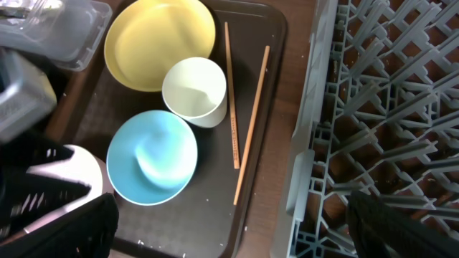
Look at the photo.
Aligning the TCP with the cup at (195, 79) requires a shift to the left.
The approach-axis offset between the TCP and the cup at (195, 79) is 241 millimetres.
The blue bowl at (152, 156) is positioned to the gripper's left.
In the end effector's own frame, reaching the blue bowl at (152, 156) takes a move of 110 millimetres left, 107 millimetres down and 218 millimetres forward.
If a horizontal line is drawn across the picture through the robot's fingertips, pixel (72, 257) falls below it.
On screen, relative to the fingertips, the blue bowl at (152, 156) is higher.
